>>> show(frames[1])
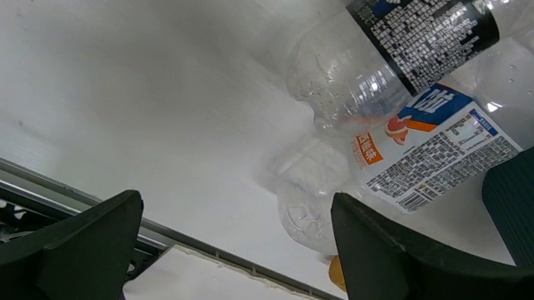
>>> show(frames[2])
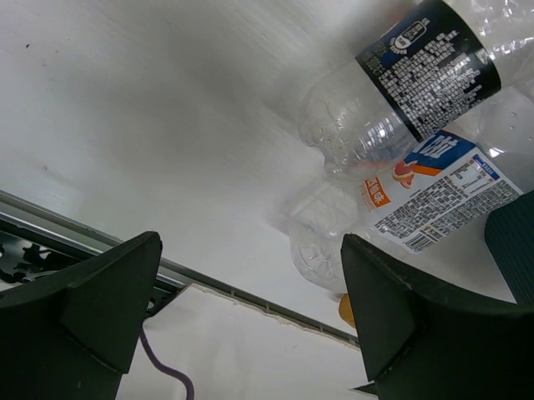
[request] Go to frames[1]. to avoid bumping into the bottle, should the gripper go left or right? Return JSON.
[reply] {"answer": "left"}
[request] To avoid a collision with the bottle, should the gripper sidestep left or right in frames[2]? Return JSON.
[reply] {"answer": "left"}
